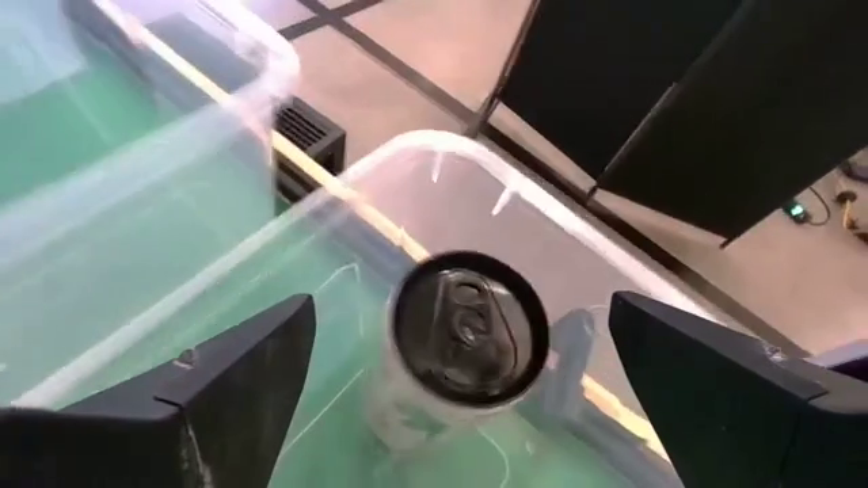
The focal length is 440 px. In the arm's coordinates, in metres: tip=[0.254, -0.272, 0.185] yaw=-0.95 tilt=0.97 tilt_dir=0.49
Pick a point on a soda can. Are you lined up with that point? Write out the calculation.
Soda can: at (465, 344)
Going straight down, the gripper lands at: (441, 374)
Offset right in the picture ≈ 0.009 m
Offset up in the picture ≈ 0.011 m
Picture right, in the arm's axes = (cos(yaw), sin(yaw)) = (cos(-0.95), sin(-0.95)) = (0.582, -0.813)
Picture up, in the arm's axes = (-sin(yaw), cos(yaw)) = (0.813, 0.582)
Move = offset right × picture right + offset up × picture up = 0.009 × (0.582, -0.813) + 0.011 × (0.813, 0.582) = (0.014, -0.001) m
Goal = tip + move = (0.254, -0.272) + (0.014, -0.001) = (0.268, -0.273) m
Length of the move = √(0.014² + (-0.001)²) = 0.014 m
Lined up (within 0.02 m)? 0.014 < 0.02, so yes
